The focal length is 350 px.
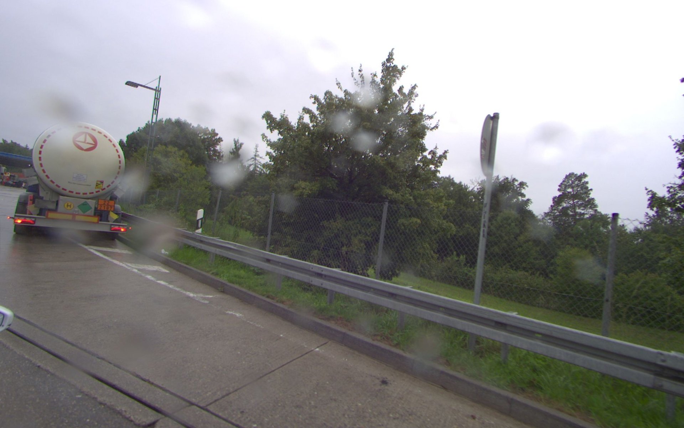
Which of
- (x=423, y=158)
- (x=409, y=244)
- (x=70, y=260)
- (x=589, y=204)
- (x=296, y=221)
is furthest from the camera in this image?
(x=589, y=204)

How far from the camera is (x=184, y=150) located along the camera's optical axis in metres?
43.1

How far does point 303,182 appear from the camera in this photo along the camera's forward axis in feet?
48.4

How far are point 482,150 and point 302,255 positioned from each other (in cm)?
1039

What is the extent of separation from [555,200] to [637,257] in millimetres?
14041

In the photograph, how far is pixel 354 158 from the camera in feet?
43.8

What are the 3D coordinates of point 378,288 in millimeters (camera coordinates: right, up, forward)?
(3646, -6546, 36969)

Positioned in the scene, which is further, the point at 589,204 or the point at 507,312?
the point at 589,204

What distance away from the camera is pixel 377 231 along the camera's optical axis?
1284cm

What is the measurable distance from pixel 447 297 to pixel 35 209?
31.6 m

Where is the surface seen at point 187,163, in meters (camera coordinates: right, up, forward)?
(-18.15, 6.73, 40.90)

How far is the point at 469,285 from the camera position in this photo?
4101cm

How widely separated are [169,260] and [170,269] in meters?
0.38

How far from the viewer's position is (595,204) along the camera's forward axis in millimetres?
56909

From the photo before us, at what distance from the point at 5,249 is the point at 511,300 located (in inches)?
1578

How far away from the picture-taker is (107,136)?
1000 cm

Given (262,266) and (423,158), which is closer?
(262,266)

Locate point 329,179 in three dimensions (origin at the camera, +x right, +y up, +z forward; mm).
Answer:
(-526, 1572, 13078)

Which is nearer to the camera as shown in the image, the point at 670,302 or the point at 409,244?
the point at 409,244

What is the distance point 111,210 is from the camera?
393 inches

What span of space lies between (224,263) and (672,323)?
39.7 metres

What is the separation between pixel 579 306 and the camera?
3495 cm

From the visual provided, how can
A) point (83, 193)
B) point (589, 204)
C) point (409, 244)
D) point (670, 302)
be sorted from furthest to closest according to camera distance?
point (589, 204), point (670, 302), point (409, 244), point (83, 193)
